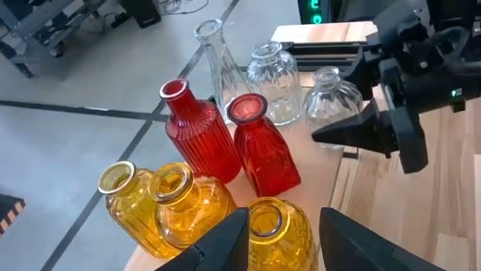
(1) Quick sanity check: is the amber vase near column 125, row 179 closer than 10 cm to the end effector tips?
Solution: no
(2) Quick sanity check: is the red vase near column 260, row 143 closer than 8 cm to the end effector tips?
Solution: no
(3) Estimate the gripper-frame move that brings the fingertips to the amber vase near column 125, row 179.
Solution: left 12.7 cm, then down 4.0 cm, then forward 14.0 cm
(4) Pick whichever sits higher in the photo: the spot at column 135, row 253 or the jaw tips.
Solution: the jaw tips
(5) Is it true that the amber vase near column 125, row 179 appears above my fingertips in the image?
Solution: yes
